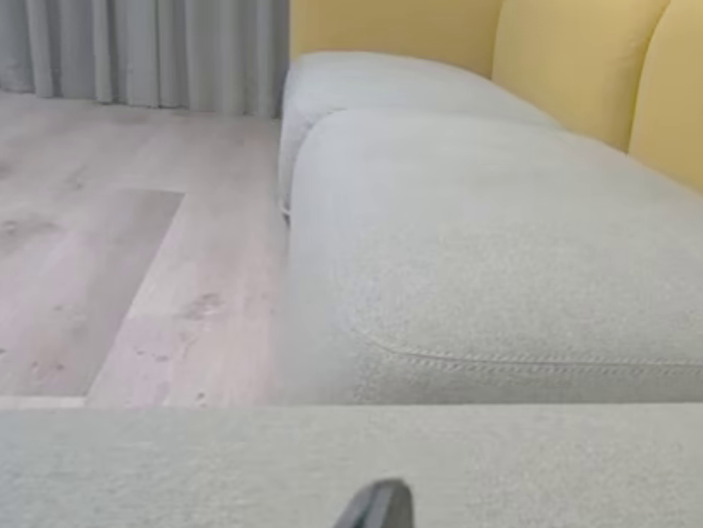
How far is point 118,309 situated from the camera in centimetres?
155.7

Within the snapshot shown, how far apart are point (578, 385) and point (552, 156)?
65.2 cm

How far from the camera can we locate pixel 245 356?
1403mm

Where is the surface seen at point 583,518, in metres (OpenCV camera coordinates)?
(0.081, 0.090, 0.287)

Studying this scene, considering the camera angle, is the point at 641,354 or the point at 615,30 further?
the point at 615,30

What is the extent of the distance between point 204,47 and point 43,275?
209.0cm

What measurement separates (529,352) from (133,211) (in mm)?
1704

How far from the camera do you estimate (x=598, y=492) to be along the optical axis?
306 mm

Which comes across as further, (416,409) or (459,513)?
(416,409)

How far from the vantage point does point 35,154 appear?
267.4 cm

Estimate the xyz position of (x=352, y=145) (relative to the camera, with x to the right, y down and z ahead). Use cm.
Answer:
(0.7, -15.2, 119.8)

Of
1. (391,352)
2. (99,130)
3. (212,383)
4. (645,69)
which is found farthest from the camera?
(99,130)

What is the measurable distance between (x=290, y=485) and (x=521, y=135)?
1087mm

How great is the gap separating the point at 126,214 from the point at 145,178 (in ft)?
1.206

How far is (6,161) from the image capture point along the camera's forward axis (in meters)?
2.554

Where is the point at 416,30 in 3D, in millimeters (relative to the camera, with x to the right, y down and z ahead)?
(208, -692, 2737)

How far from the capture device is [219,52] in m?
3.625

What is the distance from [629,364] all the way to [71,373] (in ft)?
3.070

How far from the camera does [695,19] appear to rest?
54.48 inches

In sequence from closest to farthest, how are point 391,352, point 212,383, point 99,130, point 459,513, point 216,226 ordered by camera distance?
point 459,513 < point 391,352 < point 212,383 < point 216,226 < point 99,130

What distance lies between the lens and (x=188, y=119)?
3.436 m

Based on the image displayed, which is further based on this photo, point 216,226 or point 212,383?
point 216,226

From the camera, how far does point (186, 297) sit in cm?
164.4
